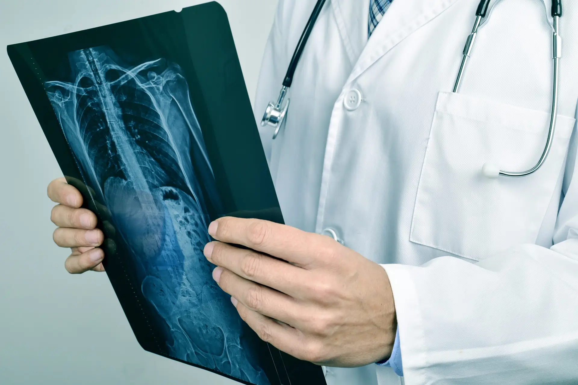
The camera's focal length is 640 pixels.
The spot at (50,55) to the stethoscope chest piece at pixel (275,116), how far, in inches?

Best guess: 8.7 in.

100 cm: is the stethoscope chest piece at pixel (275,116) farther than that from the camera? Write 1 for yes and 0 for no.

0

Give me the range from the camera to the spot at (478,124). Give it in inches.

Roughly 22.0 in.

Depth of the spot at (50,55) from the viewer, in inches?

Depth: 21.7 in.

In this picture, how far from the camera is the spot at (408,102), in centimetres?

It's about 58.7 cm away.

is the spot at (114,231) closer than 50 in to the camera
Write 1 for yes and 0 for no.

1

